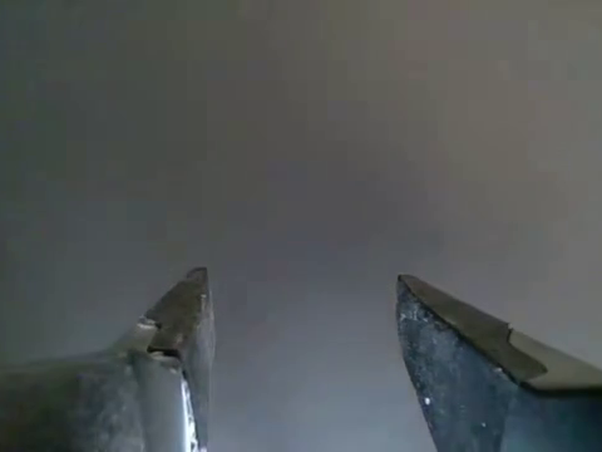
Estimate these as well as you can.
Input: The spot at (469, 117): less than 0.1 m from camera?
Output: nope
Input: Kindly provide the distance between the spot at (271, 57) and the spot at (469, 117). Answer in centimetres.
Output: approx. 8.2 cm
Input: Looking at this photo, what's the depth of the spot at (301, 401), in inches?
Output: approx. 7.1 in
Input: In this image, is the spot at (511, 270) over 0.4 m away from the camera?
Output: nope
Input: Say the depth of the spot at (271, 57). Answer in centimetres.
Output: approx. 16.8 cm
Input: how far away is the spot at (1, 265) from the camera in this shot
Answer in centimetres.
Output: approx. 20.5 cm
